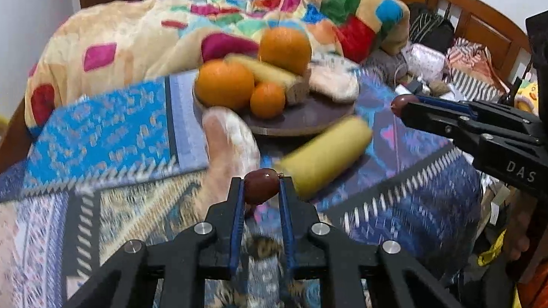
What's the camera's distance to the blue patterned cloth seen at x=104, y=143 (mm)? Depth: 210 millimetres.
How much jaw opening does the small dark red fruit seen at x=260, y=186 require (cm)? 1.8 centimetres, roughly.
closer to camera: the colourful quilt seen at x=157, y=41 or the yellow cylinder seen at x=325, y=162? The yellow cylinder is the nearer one.
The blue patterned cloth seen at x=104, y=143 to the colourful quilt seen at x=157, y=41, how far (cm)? Looks like 37.1 centimetres.
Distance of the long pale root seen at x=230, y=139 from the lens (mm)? 177 millimetres from the camera.
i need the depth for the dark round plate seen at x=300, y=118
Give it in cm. Estimated at 24.6 centimetres.
